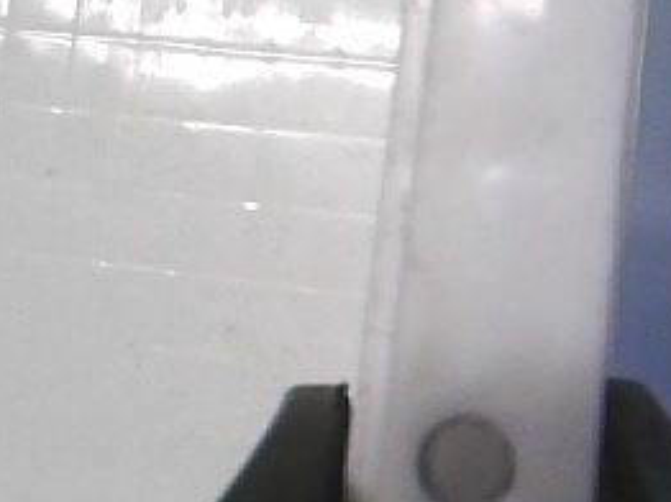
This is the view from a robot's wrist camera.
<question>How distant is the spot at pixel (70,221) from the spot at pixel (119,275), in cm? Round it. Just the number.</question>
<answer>2</answer>
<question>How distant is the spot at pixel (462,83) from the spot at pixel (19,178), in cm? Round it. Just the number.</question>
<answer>32</answer>
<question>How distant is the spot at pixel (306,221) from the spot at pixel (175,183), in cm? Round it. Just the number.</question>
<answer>4</answer>
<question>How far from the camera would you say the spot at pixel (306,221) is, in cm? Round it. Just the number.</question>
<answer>36</answer>
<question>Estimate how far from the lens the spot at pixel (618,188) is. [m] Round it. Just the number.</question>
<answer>0.09</answer>
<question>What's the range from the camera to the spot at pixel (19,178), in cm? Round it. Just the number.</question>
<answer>39</answer>
